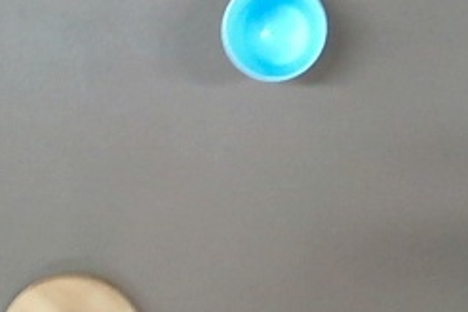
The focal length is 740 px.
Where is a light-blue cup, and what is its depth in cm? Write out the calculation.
Location: (274, 23)
Edge pixels: (221, 29), (326, 29)
Apparent span = 326 - 221 = 105 px
Physical span ≈ 8.2 cm
Distance = focal length · physical span / apparent span = 740 · 8.2 / 105 = 57.8 cm
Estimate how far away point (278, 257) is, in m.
0.648
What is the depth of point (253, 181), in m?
0.642
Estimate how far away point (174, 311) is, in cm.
65.7
